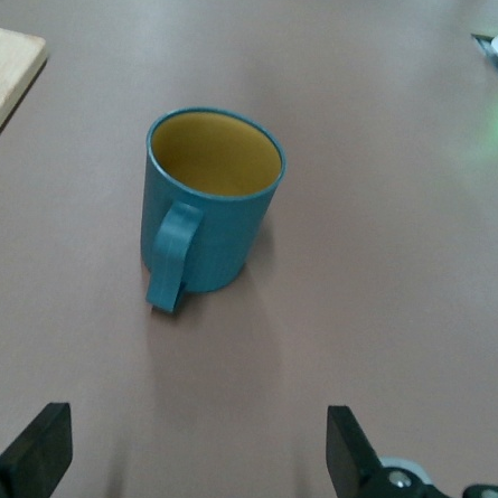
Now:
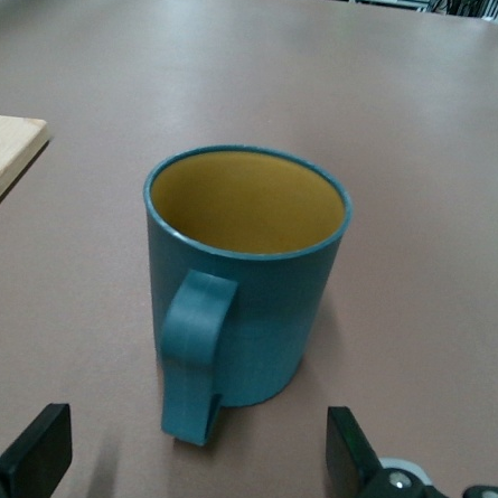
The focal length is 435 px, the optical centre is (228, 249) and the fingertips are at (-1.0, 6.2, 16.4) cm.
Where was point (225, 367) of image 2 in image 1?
[191, 265]
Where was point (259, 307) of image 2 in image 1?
[216, 228]
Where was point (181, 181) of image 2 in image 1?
[172, 133]
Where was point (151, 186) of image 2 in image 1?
[152, 136]
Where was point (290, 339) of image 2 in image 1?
[236, 252]
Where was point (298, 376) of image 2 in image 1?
[239, 277]
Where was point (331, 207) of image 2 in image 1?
[273, 164]
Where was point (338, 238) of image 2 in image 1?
[274, 188]
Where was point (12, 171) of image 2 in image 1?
[19, 89]
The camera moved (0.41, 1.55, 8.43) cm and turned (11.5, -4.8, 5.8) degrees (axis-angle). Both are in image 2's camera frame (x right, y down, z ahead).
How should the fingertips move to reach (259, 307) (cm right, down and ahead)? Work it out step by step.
Same point in image 1: (216, 228)
Lens distortion: small
With the camera's turn undone = (216, 228) rotated by (-11.5, 4.8, -5.8) degrees = (255, 315)
Disparity in y = 315 - 307 = 8 px, too small to triangulate
Estimated depth ~ 15.2 cm
Right of the camera = (x - centre x) * depth / focal length = (259 - 228) * 15.2 / 435 = 1.1 cm
Down from the camera = (y - centre y) * depth / focal length = (307 - 249) * 15.2 / 435 = 2.0 cm
Offset = (right, down, depth) - fingertips = (1.1, 2.0, 15.2) - (-1.0, 6.2, 16.4) = (2.1, -4.2, -1.2) cm
Between the fingers? no
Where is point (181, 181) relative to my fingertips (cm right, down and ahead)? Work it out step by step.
Same point in image 1: (172, 133)
Lens distortion: small
With the camera's turn undone = (172, 133) rotated by (-11.5, 4.8, -5.8) degrees = (203, 227)
Disparity in y = 227 - 181 = 46 px
Pixels from centre = 227 - 249 = -22 px
Depth = (focal length * move down - pixels from centre * move ahead) / disparity = (435 * 1.55 - (-22) * 8.43) / 46 = (674.25 - (-185.46)) / 46 = 859.71 / 46 = 18.7 cm
Right of the camera = (x - centre x) * depth / focal length = (181 - 228) * 18.7 / 435 = -2.0 cm
Down from the camera = (y - centre y) * depth / focal length = (181 - 249) * 18.7 / 435 = -2.9 cm
Offset = (right, down, depth) - fingertips = (-2.0, -2.9, 18.7) - (-1.0, 6.2, 16.4) = (-1.0, -9.1, 2.3) cm
Between the fingers? no
